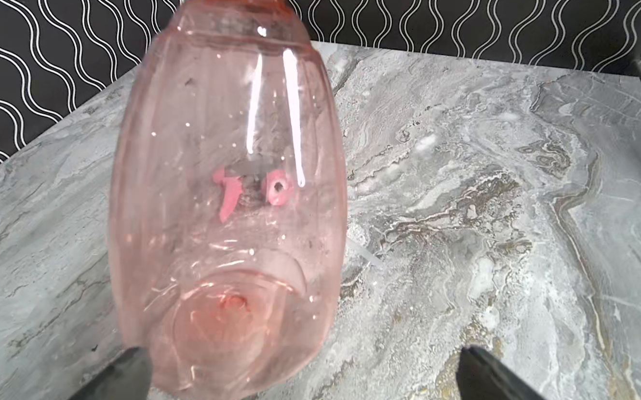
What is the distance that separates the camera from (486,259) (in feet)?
0.882

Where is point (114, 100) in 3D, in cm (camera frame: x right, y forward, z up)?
(-28.4, 42.8, 12.8)

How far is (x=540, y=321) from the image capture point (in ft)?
0.777

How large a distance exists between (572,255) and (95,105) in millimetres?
552

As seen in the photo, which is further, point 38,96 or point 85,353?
point 38,96

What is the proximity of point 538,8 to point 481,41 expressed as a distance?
78 mm

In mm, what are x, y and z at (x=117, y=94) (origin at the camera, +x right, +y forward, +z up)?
(-285, 438, 140)

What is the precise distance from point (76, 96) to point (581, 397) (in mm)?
615

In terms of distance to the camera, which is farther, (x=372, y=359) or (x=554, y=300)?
(x=554, y=300)

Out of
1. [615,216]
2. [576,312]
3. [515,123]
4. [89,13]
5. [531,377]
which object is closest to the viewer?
[531,377]

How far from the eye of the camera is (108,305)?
0.247m

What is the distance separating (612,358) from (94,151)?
1.618ft

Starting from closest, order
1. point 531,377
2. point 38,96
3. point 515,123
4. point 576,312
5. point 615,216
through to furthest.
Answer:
point 531,377, point 576,312, point 615,216, point 515,123, point 38,96

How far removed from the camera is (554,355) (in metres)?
0.223

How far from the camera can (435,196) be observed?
1.023ft

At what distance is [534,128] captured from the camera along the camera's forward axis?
0.371 meters

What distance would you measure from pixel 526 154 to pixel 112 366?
1.258ft

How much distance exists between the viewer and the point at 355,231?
0.288 meters

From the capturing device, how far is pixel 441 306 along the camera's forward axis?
0.245 m

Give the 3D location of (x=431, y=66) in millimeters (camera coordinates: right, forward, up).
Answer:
(158, 462, 181)

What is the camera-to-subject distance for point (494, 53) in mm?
511

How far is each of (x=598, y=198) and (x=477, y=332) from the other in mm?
184

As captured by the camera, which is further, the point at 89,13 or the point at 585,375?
the point at 89,13
